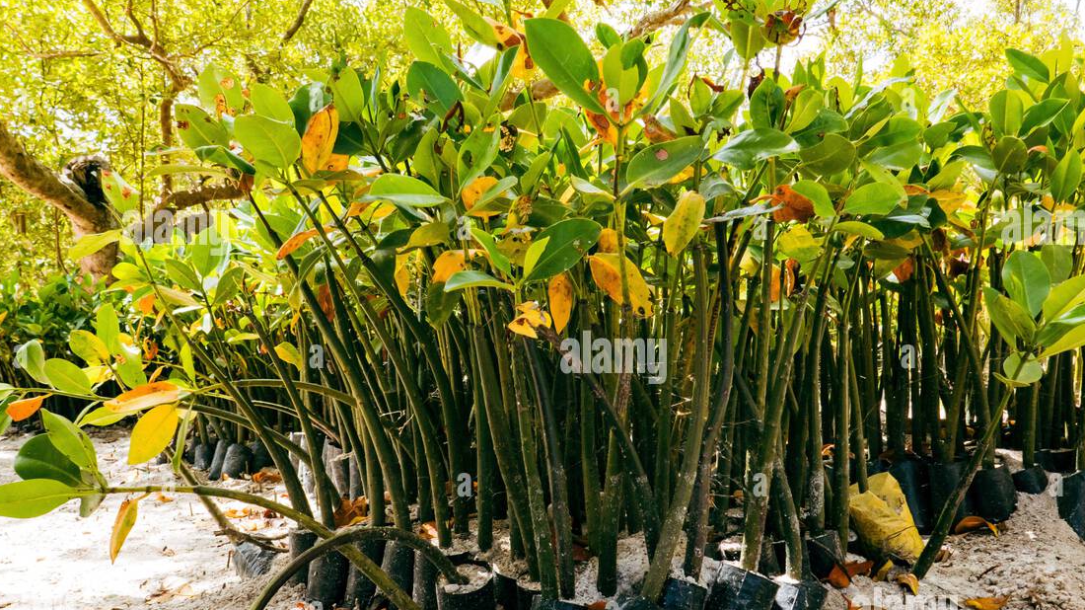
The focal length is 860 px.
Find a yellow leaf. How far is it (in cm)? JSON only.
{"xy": [144, 397], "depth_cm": 95.6}
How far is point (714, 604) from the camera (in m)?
1.23
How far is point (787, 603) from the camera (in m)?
1.24
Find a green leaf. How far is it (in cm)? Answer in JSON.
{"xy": [563, 59], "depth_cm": 92.8}
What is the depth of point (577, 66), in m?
0.93
